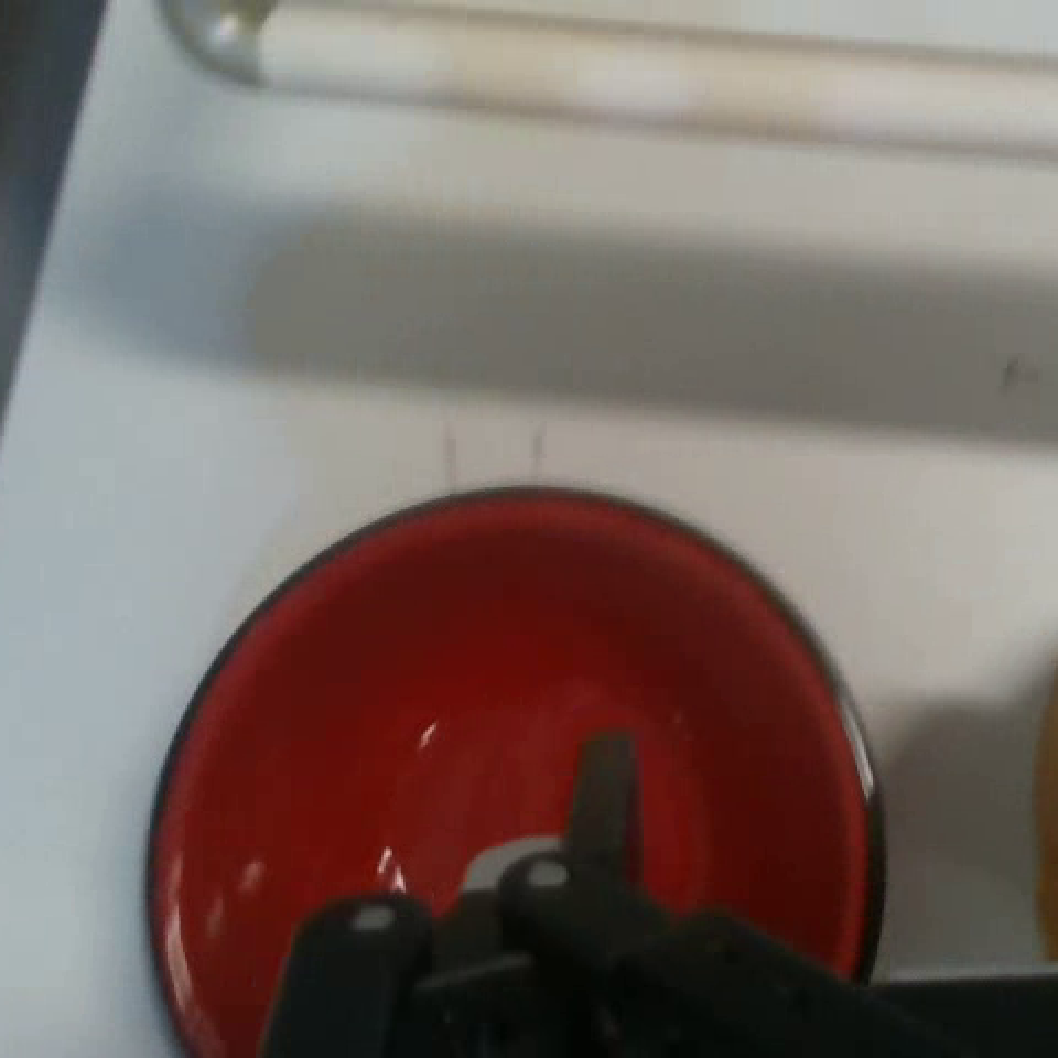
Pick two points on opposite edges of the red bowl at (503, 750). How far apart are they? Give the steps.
Real size ≈ 15.8 cm
Edge pixels: (157, 801), (850, 713)
Apparent size = √((850 − 157)² + (801 − 713)²) = 699 px
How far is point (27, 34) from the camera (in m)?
0.39
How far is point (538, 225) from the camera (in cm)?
37.5
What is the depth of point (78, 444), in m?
0.36
